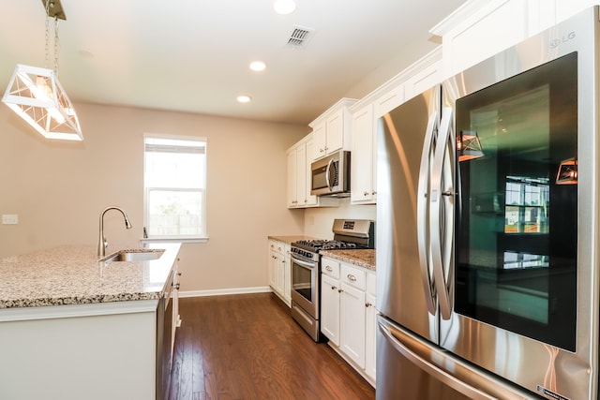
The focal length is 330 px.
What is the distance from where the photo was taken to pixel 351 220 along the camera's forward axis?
3635 mm

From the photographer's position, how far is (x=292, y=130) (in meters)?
5.29

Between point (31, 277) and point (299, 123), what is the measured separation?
4.21m

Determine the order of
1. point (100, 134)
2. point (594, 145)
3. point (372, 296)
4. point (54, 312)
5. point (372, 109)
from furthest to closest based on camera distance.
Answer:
point (100, 134) > point (372, 109) > point (372, 296) > point (54, 312) > point (594, 145)

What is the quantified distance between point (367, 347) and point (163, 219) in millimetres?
3545

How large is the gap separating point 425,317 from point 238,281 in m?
3.90

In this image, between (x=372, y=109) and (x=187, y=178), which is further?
(x=187, y=178)

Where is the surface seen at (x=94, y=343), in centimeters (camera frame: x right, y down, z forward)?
(-83, 58, 132)

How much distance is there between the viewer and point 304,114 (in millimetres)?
4801

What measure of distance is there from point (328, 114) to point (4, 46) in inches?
119

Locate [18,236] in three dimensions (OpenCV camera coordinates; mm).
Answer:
(-3600, 467, 4176)

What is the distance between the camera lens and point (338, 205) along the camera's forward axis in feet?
13.3

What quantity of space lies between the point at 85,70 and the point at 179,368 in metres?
3.03

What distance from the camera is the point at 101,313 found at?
1324mm

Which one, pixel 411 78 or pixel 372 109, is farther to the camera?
pixel 372 109

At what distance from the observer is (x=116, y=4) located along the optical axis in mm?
2275

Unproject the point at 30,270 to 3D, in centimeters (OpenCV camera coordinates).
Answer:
(-152, 40, 184)

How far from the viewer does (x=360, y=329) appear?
7.69 feet

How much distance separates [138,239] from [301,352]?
9.49 feet

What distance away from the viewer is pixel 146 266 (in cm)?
199

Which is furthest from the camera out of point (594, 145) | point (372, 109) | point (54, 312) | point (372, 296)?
point (372, 109)

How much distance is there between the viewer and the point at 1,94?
13.1 feet

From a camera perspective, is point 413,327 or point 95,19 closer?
point 413,327
